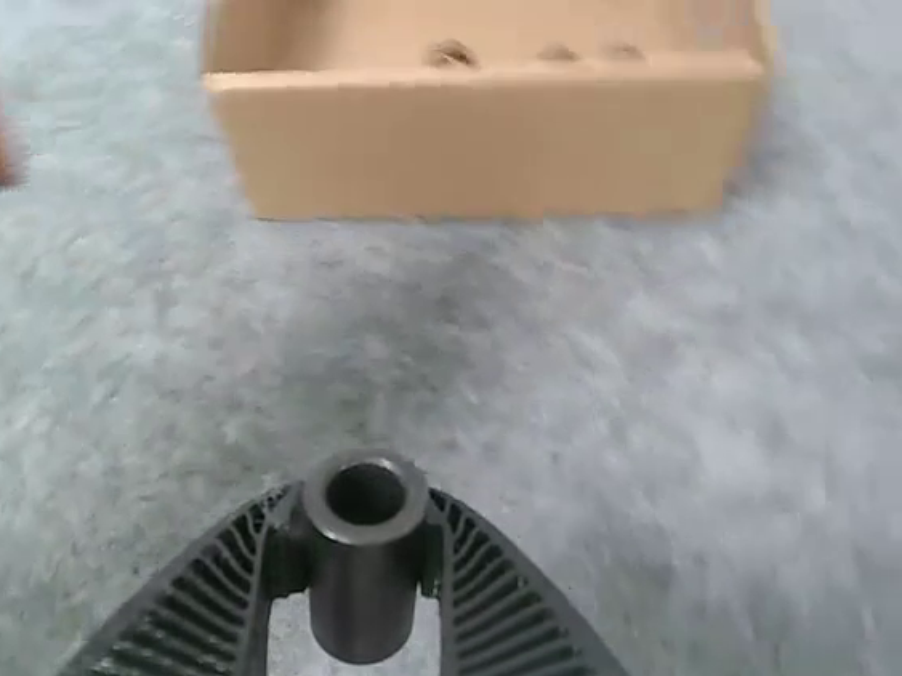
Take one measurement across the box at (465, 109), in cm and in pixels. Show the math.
Real size ≈ 18.9 cm
Edges: (213, 109), (761, 109)
Apparent size = 761 − 213 = 548 px
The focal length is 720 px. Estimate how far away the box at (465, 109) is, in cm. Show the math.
Distance from the camera = focal length × real size / apparent size = 720 × 18.9 / 548 = 24.8 cm
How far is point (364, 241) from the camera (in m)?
0.30
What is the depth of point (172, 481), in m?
0.25
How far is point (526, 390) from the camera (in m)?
0.26
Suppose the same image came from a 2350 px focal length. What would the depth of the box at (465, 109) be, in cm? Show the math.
Distance from the camera = focal length × real size / apparent size = 2350 × 18.9 / 548 = 81.0 cm
